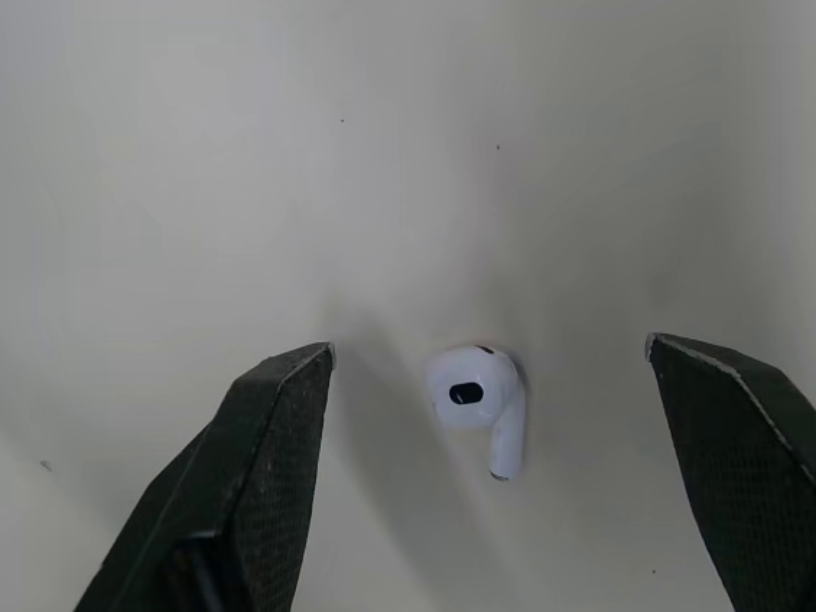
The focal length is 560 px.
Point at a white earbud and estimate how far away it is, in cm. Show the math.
Position in the image: (475, 384)
Edge pixels: (449, 426), (524, 396)
Size in the image = sqrt((524 - 449)^2 + (426 - 396)^2) = 81 px
Real size ≈ 1.5 cm
Depth = focal length * real size / size in the image = 560 * 1.5 / 81 = 10.4 cm
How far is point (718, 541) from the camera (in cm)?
7.8
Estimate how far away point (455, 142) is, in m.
0.09
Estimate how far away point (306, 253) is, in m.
0.10
